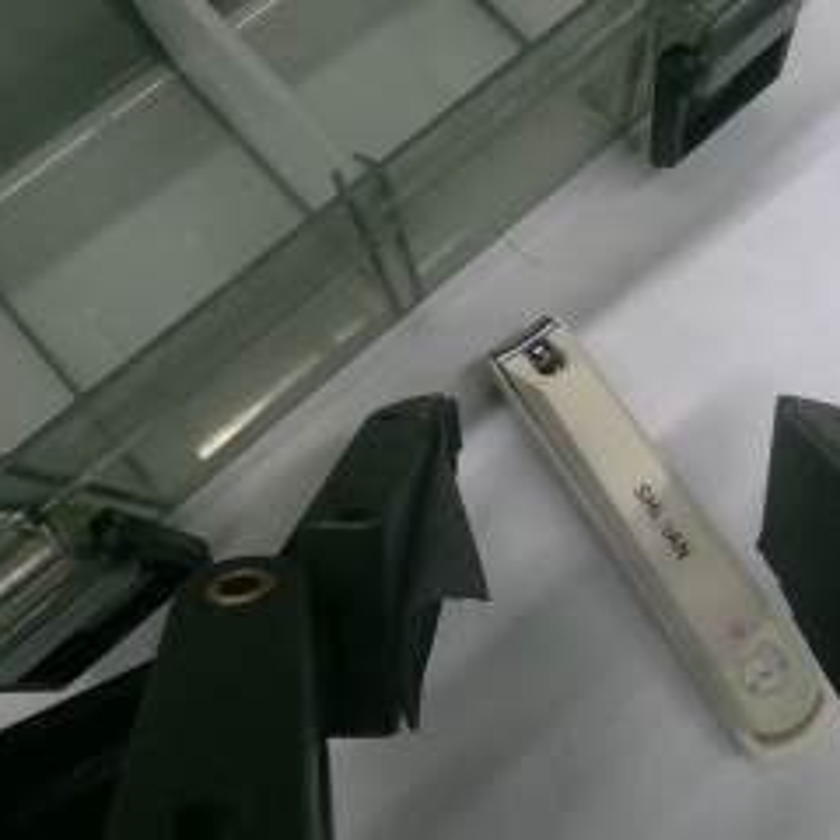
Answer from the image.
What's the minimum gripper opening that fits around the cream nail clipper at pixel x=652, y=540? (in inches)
Roughly 0.5 inches.

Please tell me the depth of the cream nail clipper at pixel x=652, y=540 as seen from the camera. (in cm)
About 10.4 centimeters.

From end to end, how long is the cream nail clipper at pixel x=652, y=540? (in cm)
around 7.0 centimeters

